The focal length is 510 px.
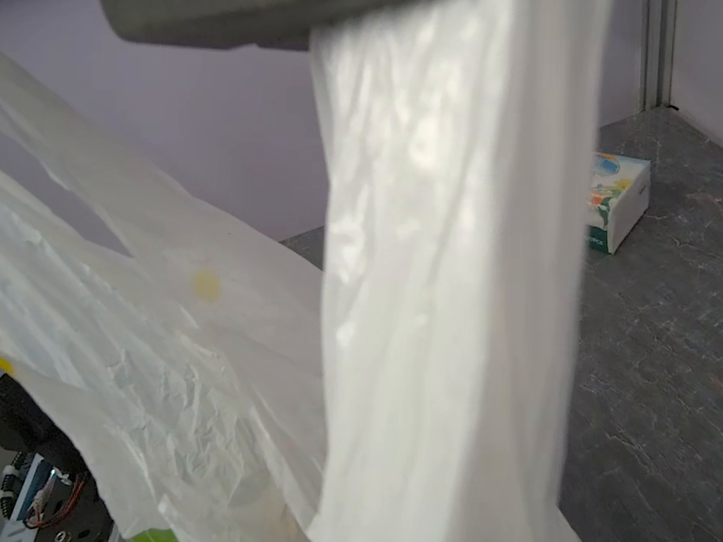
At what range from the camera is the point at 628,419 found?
0.385 metres

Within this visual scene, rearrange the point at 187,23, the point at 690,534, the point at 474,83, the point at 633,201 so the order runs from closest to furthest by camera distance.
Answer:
the point at 474,83
the point at 187,23
the point at 690,534
the point at 633,201

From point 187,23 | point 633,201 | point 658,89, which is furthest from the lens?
point 658,89

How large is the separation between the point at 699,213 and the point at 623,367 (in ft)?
0.710

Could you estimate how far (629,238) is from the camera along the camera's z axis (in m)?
0.524

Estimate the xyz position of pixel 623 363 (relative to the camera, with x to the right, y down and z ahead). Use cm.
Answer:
(23.0, 7.5, 42.1)

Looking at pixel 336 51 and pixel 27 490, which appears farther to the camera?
pixel 27 490

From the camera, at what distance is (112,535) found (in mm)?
481

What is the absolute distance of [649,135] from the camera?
643 millimetres

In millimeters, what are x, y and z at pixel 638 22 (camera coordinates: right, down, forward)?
(371, -310, 652)

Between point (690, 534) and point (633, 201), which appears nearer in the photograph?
point (690, 534)

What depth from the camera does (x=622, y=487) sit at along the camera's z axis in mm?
351

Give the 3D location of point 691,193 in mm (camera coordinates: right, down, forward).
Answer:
(372, -81, 540)

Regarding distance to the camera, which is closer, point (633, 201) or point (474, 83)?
point (474, 83)

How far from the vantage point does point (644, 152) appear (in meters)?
0.621

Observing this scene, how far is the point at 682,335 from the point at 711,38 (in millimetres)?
384

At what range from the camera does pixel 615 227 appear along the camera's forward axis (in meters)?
0.501

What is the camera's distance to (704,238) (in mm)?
489

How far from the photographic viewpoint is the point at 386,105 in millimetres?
54

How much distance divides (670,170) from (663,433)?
1.125ft

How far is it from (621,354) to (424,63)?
44.8cm

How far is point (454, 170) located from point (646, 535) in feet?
1.230

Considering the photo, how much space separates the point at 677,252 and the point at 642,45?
331 mm
